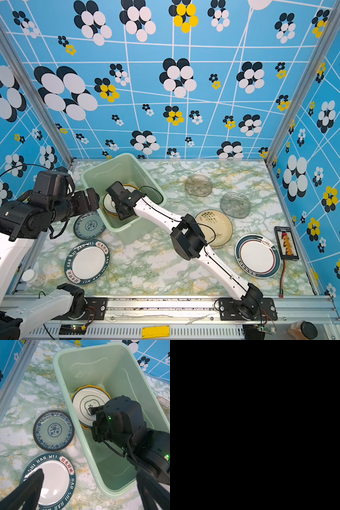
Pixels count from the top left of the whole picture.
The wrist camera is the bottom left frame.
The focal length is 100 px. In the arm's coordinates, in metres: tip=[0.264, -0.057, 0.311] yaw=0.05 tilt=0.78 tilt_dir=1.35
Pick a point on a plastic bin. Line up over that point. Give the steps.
Plastic bin: at (109, 366)
Where the gripper would land: (68, 455)
Offset right in the picture ≈ 0.132 m
Offset up in the picture ≈ 0.310 m
Picture right, in the arm's axes = (cos(yaw), sin(yaw)) = (cos(0.05), sin(0.05)) = (0.999, 0.050)
Picture up, in the arm's axes = (-sin(yaw), cos(yaw)) = (-0.050, 0.999)
Move = offset right · picture right + offset up · picture up = 0.132 · (0.999, 0.050) + 0.310 · (-0.050, 0.999) = (0.116, 0.316) m
Target = tip + move = (0.264, -0.057) + (0.116, 0.316) = (0.380, 0.259) m
Length of the move = √(0.116² + 0.316²) = 0.337 m
Lined up to begin with (within 0.02 m)? 0.337 ≥ 0.02, so no
